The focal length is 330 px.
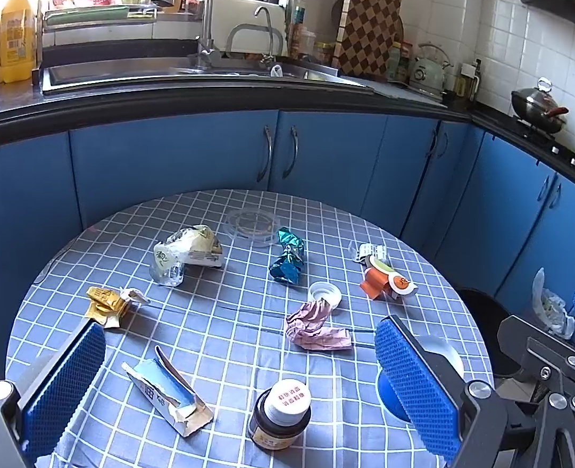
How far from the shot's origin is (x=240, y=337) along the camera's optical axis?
32.9 centimetres

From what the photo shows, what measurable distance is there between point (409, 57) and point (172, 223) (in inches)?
62.49

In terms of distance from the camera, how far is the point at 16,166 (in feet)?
1.074

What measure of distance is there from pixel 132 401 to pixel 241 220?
0.325 m

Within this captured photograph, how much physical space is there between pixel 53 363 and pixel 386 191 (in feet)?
3.430

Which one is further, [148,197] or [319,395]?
[148,197]

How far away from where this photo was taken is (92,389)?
0.232m

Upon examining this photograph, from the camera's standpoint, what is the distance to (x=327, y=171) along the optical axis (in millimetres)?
775

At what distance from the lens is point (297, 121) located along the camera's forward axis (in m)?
0.630

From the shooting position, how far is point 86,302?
312 millimetres

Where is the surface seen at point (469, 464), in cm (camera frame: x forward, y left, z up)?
(4.8, -4.1, -4.7)

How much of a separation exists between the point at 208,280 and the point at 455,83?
5.697 feet

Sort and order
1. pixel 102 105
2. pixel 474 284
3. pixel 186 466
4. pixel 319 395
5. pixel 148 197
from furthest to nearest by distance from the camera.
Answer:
pixel 474 284
pixel 148 197
pixel 102 105
pixel 319 395
pixel 186 466

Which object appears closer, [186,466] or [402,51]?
[186,466]

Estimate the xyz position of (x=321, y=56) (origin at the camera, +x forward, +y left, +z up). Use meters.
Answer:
(1.138, -0.152, 0.682)

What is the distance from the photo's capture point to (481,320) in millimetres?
606

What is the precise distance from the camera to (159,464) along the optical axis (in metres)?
0.199

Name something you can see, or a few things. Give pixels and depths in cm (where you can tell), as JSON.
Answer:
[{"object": "orange-white pack", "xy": [387, 282], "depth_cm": 39.5}, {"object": "brown medicine bottle", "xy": [282, 420], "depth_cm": 20.6}, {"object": "torn blue-white carton", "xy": [169, 391]}, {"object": "crushed clear plastic pack", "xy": [188, 253]}, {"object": "white lid", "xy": [324, 294]}, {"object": "yellow wrapper", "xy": [108, 306], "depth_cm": 30.3}]
